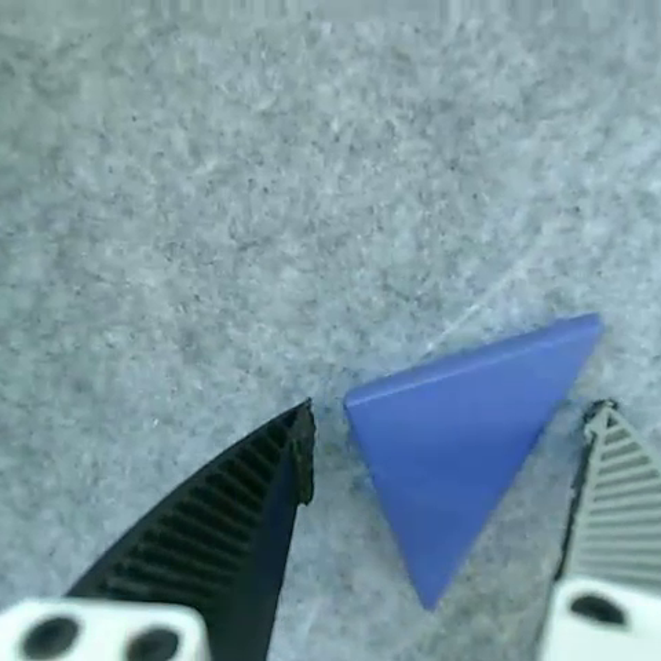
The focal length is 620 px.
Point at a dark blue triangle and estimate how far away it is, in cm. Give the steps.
Pixel: (446, 430)
Edge pixels: (380, 380), (519, 466)
Span in pixels = √((519 − 380)² + (466 − 380)²) = 163 px
Physical span ≈ 2.4 cm
Distance from the camera = focal length × physical span ÷ span in pixels = 620 × 2.4 ÷ 163 = 9.1 cm
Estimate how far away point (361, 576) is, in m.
0.11
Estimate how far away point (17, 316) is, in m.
0.10
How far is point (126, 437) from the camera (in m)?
0.11
